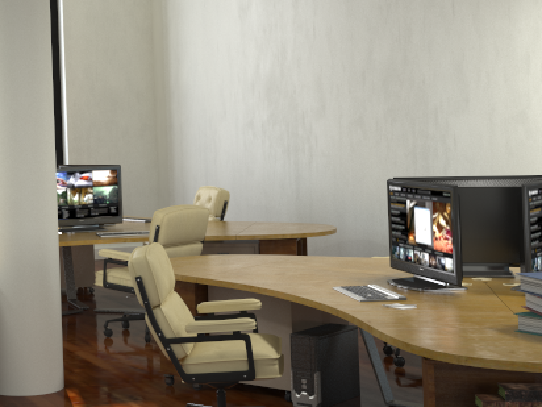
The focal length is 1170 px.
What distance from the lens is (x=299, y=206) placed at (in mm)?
11731

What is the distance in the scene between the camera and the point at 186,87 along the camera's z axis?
45.3 ft

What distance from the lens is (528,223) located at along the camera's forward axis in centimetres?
632

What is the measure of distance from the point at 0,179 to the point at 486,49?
392cm

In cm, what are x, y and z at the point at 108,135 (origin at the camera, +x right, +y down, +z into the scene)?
(-194, -82, 1438)

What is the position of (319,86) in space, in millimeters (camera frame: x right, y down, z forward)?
(423, -1085, 11268)

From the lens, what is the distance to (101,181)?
10.2 metres

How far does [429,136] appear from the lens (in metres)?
9.89

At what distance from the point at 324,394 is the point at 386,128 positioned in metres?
3.78

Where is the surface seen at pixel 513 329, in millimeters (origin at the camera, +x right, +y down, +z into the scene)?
(966, 516, 5413)

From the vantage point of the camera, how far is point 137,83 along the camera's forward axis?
47.6 feet

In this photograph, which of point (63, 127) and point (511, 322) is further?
point (63, 127)

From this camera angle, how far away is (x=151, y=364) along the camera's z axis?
27.0 ft

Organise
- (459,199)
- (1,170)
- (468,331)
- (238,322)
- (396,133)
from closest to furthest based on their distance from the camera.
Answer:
(468,331)
(238,322)
(459,199)
(1,170)
(396,133)

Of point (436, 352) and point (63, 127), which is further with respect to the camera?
point (63, 127)

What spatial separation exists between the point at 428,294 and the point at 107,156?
8.46 metres

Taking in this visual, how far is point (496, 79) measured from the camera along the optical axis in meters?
9.15

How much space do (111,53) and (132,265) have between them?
8740 millimetres

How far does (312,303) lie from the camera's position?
6.21 m

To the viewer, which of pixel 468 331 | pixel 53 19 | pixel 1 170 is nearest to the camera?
pixel 468 331

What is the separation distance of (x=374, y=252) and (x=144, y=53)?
5041mm

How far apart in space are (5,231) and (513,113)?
3.86 metres

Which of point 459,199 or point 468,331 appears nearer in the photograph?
point 468,331
